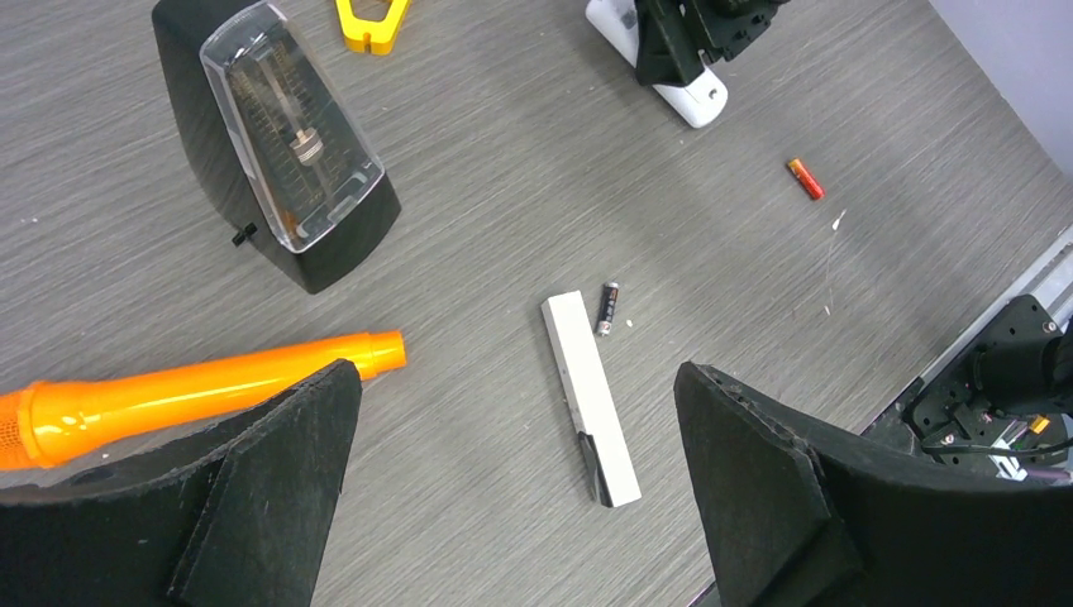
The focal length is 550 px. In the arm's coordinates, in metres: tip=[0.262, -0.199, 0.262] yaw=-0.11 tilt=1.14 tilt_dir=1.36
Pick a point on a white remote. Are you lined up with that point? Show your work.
White remote: pixel (699, 100)
Spot straight below the gripper: (455, 421)
Gap right in the picture ≈ 0.195 m
Gap up in the picture ≈ 0.269 m
Picture right, in the arm's axes = (cos(yaw), sin(yaw)) = (cos(-0.11), sin(-0.11)) = (0.994, -0.110)
Picture up, in the arm's axes = (-sin(yaw), cos(yaw)) = (0.110, 0.994)
Move = gap right × picture right + gap up × picture up = 0.195 × (0.994, -0.110) + 0.269 × (0.110, 0.994) = (0.223, 0.246) m
Goal = tip + move = (0.262, -0.199) + (0.223, 0.246) = (0.485, 0.047) m
Distance to move = √(0.223² + 0.246²) = 0.332 m
Lined up (within 0.02 m)? 0.332 ≥ 0.02, so no
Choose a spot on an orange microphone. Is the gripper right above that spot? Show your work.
Orange microphone: pixel (65, 417)
Spot straight below the gripper: (455, 421)
Gap right in the picture ≈ -0.217 m
Gap up in the picture ≈ -0.004 m
Picture right, in the arm's axes = (cos(yaw), sin(yaw)) = (cos(-0.11), sin(-0.11)) = (0.994, -0.110)
Picture up, in the arm's axes = (-sin(yaw), cos(yaw)) = (0.110, 0.994)
Move = gap right × picture right + gap up × picture up = -0.217 × (0.994, -0.110) + (-0.004) × (0.110, 0.994) = (-0.216, 0.020) m
Goal = tip + move = (0.262, -0.199) + (-0.216, 0.020) = (0.046, -0.179) m
Distance to move = √((-0.216)² + 0.020²) = 0.217 m
Lined up (within 0.02 m)? 0.217 ≥ 0.02, so no
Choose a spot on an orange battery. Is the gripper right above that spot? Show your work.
Orange battery: pixel (799, 170)
Spot straight below the gripper: (455, 421)
Gap right in the picture ≈ 0.300 m
Gap up in the picture ≈ 0.225 m
Picture right, in the arm's axes = (cos(yaw), sin(yaw)) = (cos(-0.11), sin(-0.11)) = (0.994, -0.110)
Picture up, in the arm's axes = (-sin(yaw), cos(yaw)) = (0.110, 0.994)
Move = gap right × picture right + gap up × picture up = 0.300 × (0.994, -0.110) + 0.225 × (0.110, 0.994) = (0.323, 0.191) m
Goal = tip + move = (0.262, -0.199) + (0.323, 0.191) = (0.585, -0.008) m
Distance to move = √(0.323² + 0.191²) = 0.375 m
Lined up (within 0.02 m)? 0.375 ≥ 0.02, so no
